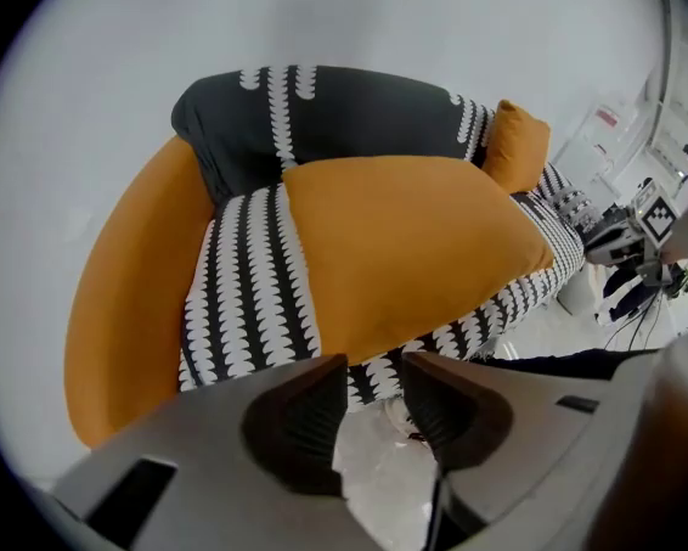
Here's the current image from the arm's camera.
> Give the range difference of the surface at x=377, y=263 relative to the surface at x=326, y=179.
roughly -7.8cm
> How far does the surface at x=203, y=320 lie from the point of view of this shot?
roughly 24.9cm
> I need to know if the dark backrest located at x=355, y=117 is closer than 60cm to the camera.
yes
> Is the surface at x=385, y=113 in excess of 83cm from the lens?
no
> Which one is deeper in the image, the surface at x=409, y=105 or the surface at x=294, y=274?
the surface at x=409, y=105
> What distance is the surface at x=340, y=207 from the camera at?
roughly 23.8cm
